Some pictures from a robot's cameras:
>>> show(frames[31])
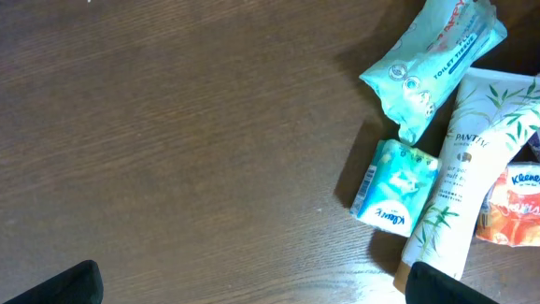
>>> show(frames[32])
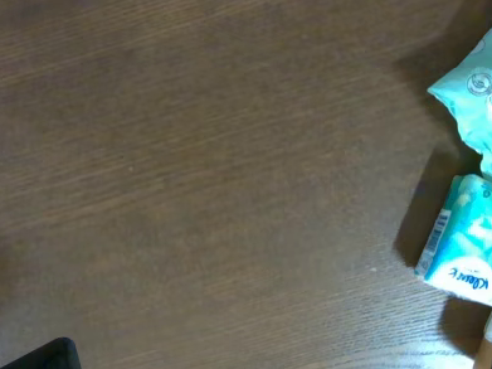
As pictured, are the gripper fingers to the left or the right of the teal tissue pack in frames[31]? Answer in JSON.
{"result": "left"}

